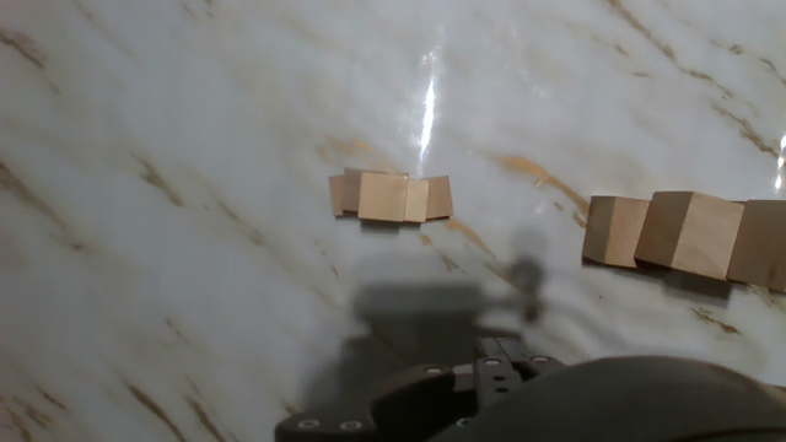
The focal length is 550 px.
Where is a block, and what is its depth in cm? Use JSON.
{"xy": [692, 221], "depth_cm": 33.9}
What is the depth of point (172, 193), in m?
0.438
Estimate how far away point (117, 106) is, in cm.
43.4
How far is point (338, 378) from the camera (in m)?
0.447
